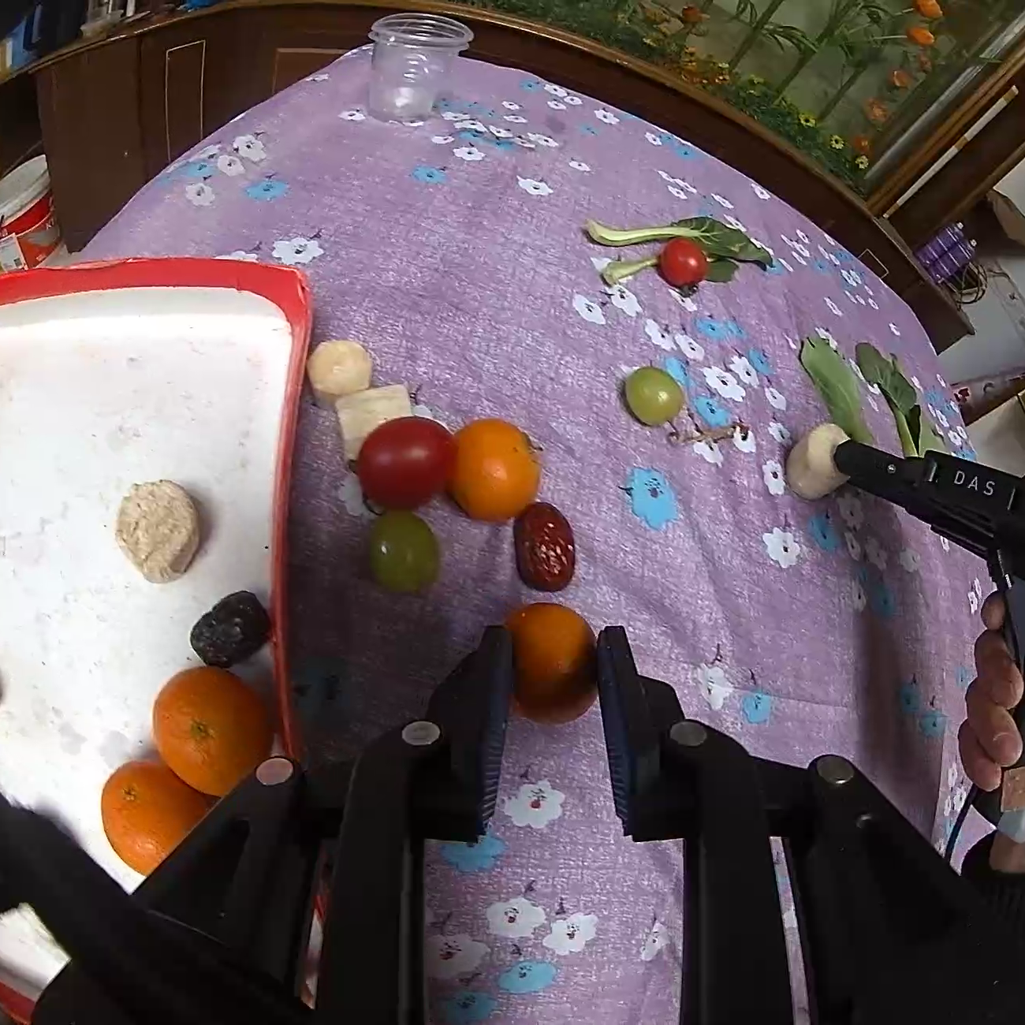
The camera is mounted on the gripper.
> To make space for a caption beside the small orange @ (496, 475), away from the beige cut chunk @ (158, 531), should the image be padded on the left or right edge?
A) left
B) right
B
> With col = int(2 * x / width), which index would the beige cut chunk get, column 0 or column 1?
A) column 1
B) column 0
B
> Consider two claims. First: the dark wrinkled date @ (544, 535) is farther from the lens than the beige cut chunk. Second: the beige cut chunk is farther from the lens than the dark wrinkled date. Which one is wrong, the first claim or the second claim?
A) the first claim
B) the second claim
B
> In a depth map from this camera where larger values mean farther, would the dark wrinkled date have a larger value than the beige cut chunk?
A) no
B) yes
B
